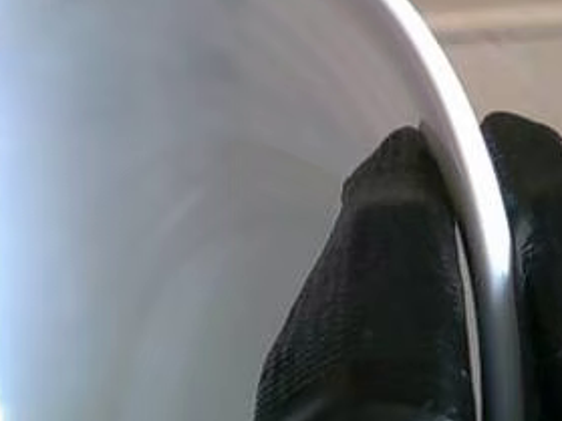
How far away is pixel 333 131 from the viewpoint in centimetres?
12.7

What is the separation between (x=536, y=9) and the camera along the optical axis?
0.31 meters

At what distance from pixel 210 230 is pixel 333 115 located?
0.04 meters

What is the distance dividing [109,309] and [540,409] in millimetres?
114

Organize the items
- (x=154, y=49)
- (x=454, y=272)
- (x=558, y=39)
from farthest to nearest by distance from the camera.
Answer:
(x=558, y=39)
(x=154, y=49)
(x=454, y=272)

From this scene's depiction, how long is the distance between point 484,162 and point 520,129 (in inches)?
0.49

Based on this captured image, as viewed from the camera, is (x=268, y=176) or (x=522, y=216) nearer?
(x=522, y=216)

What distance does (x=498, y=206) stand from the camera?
71 millimetres

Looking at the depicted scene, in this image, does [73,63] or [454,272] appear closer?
[454,272]

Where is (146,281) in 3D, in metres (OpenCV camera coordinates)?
(-0.025, 0.013, 0.162)

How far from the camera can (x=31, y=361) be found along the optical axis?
0.541 ft

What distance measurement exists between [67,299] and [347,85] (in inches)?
3.00

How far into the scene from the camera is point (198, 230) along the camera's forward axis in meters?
0.16

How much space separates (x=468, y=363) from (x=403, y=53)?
36 millimetres

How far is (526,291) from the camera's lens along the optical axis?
0.218 feet

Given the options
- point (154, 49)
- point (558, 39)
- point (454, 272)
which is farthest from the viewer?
point (558, 39)

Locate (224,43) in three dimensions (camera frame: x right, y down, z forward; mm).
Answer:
(-9, -28, 135)

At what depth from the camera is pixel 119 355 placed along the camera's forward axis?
0.16m

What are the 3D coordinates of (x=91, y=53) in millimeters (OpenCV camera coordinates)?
(-33, -28, 146)

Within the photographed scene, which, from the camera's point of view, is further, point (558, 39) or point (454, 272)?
point (558, 39)

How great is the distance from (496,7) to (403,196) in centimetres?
26.7

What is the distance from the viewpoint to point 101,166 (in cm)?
15.8

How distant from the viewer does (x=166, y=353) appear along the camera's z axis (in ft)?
0.52
